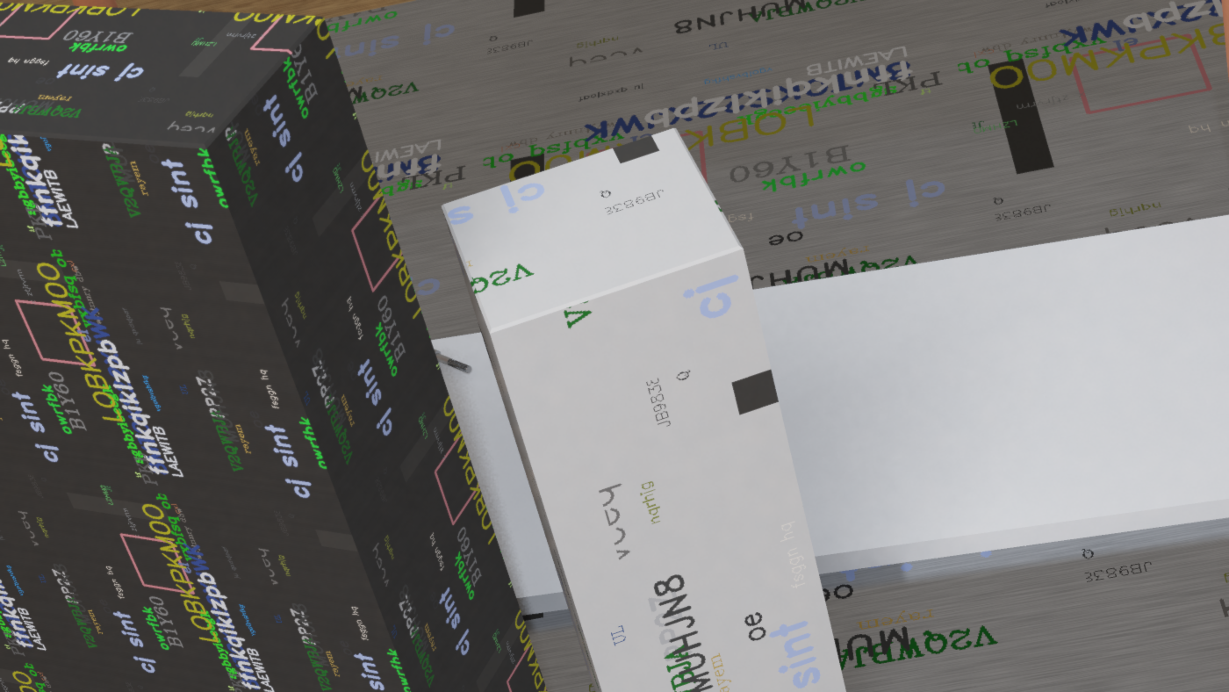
Question: Tell me the distance from the viewpoint to the bolt at (452, 362). Answer in inches.
Answer: 38.2 inches

Question: Tell me the distance from the viewpoint to the box at (649, 422). Answer in inches.
Answer: 27.6 inches

Question: Tell me the distance from the viewpoint to the spot at pixel (98, 371). Answer in inches.
Answer: 25.3 inches

Question: Tell me the distance from the viewpoint to the spot at pixel (329, 381). Answer in inches.
Answer: 24.7 inches

Question: Tell me the distance from the viewpoint to the spot at pixel (1040, 541). Answer in inches.
Answer: 33.0 inches

Question: Tell me the distance from the viewpoint to the spot at pixel (523, 11). Answer in inches.
Answer: 47.2 inches

Question: How far apart are the box at (649, 422) and the bolt at (452, 362) in real space, point to point? Answer in inches.
Answer: 11.0 inches

